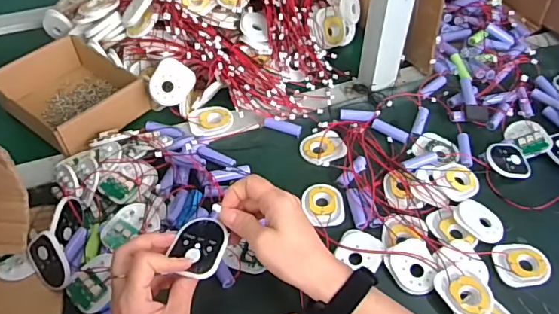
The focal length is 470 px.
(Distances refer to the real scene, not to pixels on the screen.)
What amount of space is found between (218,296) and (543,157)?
0.43 metres

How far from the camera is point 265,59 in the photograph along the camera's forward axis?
0.68 metres

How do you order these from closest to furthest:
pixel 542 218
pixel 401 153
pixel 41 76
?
pixel 542 218
pixel 401 153
pixel 41 76

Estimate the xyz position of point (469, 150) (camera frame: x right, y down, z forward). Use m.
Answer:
(0.245, -0.008, 0.595)

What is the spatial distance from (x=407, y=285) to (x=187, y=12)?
45.2 centimetres

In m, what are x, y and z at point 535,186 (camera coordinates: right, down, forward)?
(0.318, 0.036, 0.570)

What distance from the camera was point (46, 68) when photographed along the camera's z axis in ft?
2.25

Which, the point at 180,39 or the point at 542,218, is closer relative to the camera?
the point at 542,218

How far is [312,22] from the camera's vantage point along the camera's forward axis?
698mm

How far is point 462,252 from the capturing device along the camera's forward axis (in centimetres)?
50.0

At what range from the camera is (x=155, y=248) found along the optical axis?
1.375ft

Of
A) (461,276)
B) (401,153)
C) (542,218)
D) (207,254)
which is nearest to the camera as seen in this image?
(207,254)

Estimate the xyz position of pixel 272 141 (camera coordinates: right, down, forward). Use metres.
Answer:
(-0.008, -0.020, 0.624)

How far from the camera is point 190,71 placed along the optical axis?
24.47 inches

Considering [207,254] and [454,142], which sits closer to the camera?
[207,254]

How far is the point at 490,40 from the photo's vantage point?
0.71 m

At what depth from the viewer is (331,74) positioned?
0.69m

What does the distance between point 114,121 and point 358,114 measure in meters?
0.32

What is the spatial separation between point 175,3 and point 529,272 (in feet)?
1.81

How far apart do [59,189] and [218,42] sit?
27.1 centimetres

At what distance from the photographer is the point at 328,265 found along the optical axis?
0.40 metres

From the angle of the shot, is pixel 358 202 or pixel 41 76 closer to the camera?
pixel 358 202

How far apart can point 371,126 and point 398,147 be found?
0.05 meters
